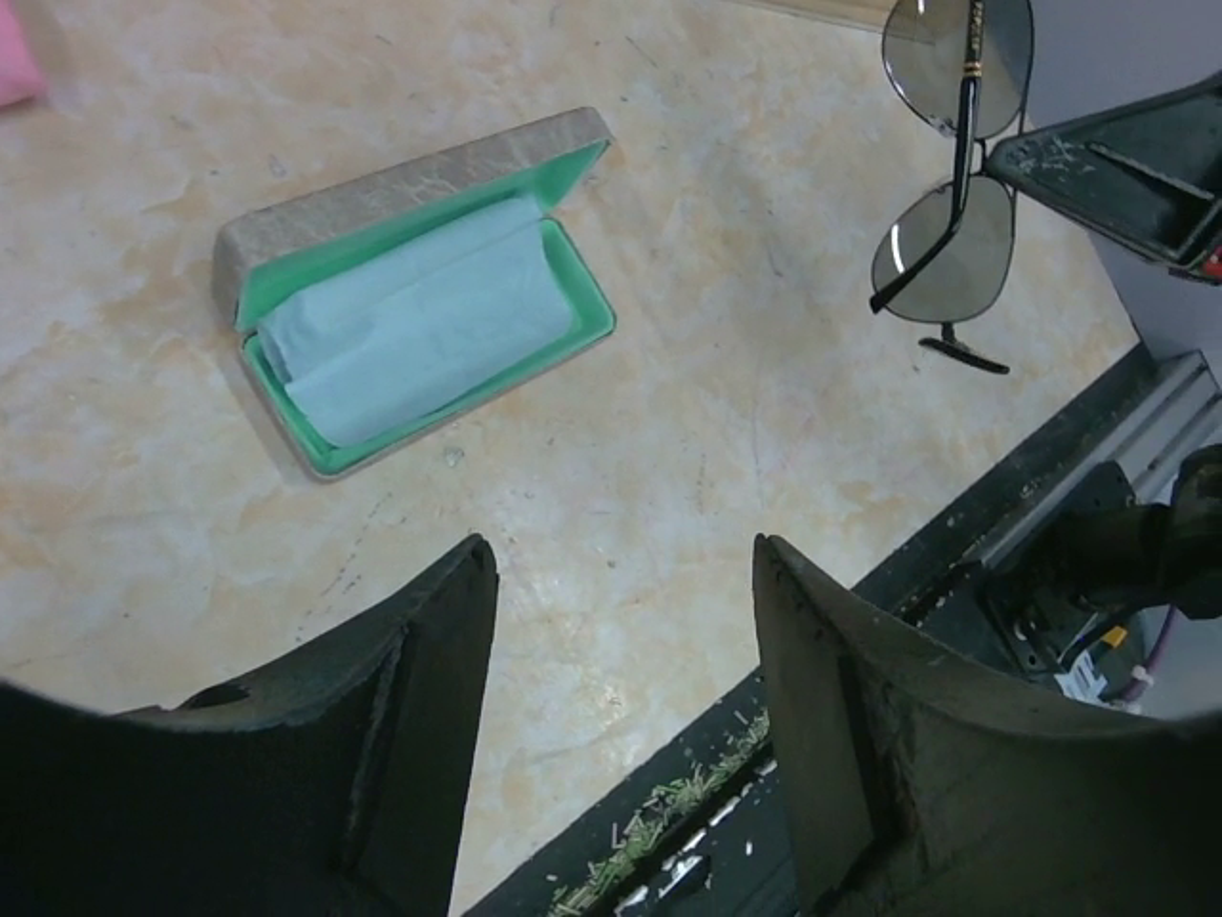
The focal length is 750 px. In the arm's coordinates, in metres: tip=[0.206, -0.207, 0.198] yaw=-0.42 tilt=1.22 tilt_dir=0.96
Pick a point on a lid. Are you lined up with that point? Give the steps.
Lid: pixel (287, 247)
Where the gripper would land if lowered vertically: (431, 625)
Offset right in the picture ≈ -0.071 m
Offset up in the picture ≈ 0.106 m
Picture right, in the arm's axes = (cos(yaw), sin(yaw)) = (cos(-0.42), sin(-0.42)) = (0.913, -0.408)
Picture up, in the arm's axes = (-sin(yaw), cos(yaw)) = (0.408, 0.913)
Move = offset right × picture right + offset up × picture up = -0.071 × (0.913, -0.408) + 0.106 × (0.408, 0.913) = (-0.022, 0.126) m
Target = tip + move = (0.206, -0.207) + (-0.022, 0.126) = (0.184, -0.081) m
Distance to move = √((-0.022)² + 0.126²) = 0.128 m
Lined up (within 0.02 m)? 0.128 ≥ 0.02, so no
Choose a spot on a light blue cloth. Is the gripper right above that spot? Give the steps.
Light blue cloth: pixel (371, 348)
Where the gripper would land if lowered vertically: (431, 625)
Offset right in the picture ≈ -0.036 m
Offset up in the picture ≈ 0.112 m
Picture right, in the arm's axes = (cos(yaw), sin(yaw)) = (cos(-0.42), sin(-0.42)) = (0.913, -0.408)
Picture up, in the arm's axes = (-sin(yaw), cos(yaw)) = (0.408, 0.913)
Move = offset right × picture right + offset up × picture up = -0.036 × (0.913, -0.408) + 0.112 × (0.408, 0.913) = (0.013, 0.117) m
Target = tip + move = (0.206, -0.207) + (0.013, 0.117) = (0.219, -0.090) m
Distance to move = √(0.013² + 0.117²) = 0.118 m
Lined up (within 0.02 m)? 0.118 ≥ 0.02, so no
